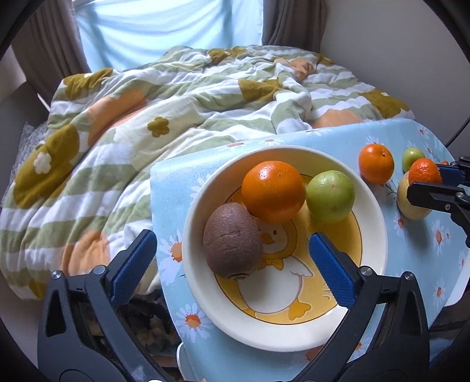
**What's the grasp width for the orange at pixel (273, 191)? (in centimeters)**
5.8

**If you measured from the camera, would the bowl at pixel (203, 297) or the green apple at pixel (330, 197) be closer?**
bowl

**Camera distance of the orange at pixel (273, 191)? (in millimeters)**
141

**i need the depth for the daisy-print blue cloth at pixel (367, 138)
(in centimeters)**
25.1

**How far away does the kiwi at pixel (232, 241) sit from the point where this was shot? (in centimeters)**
13.0

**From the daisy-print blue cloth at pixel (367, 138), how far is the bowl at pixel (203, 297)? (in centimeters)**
33.6

